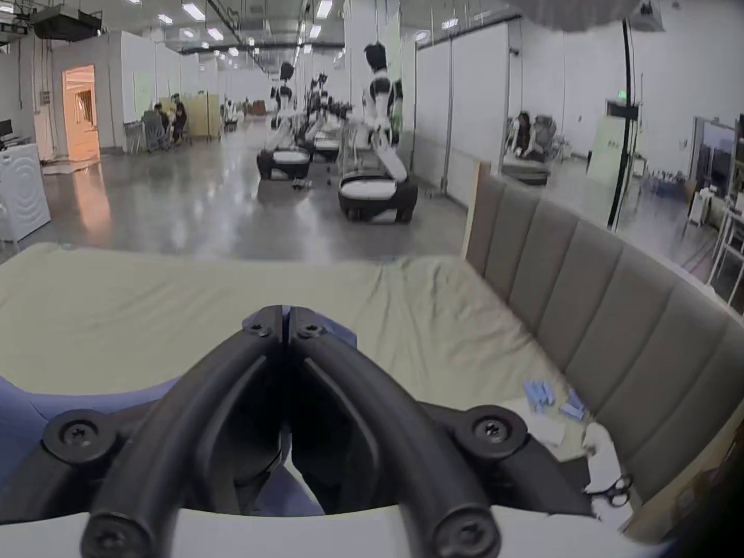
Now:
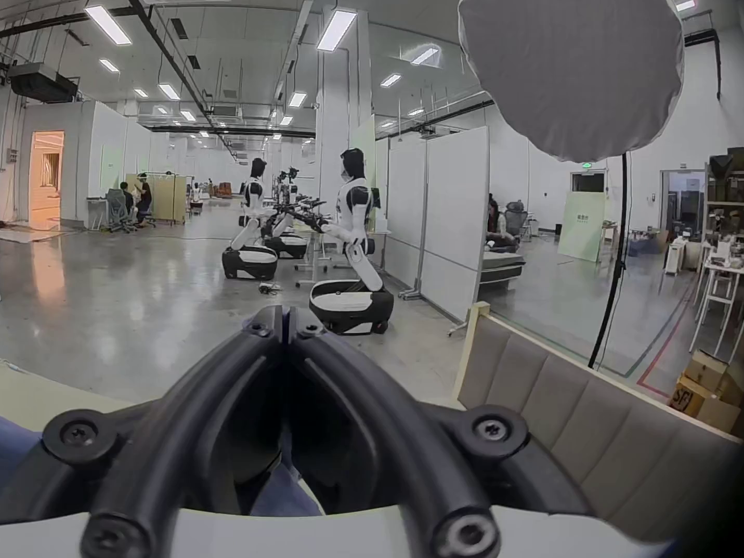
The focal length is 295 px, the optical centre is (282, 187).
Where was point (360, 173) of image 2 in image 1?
[382, 66]
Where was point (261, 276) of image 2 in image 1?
[294, 176]
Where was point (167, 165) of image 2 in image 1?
[199, 85]
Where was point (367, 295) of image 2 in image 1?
[392, 184]
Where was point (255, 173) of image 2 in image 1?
[284, 77]
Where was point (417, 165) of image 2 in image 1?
[442, 64]
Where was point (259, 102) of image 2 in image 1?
[286, 15]
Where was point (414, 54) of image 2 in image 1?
out of view
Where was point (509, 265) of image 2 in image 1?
[535, 174]
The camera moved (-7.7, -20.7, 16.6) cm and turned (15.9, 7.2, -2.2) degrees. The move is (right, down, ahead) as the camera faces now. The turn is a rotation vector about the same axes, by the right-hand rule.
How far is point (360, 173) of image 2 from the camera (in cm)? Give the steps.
Same point in image 1: (382, 66)
Lens distortion: too large to triangulate
Estimated depth ≈ 241.6 cm
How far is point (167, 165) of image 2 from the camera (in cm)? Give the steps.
Same point in image 1: (199, 85)
Lens distortion: small
Corrected for the turn = (199, 85) rotated by (-15.9, -7.2, 2.2) degrees = (166, 165)
Disparity in x = 166 - 167 = -1 px, too small to triangulate
Estimated depth ≈ 804.3 cm
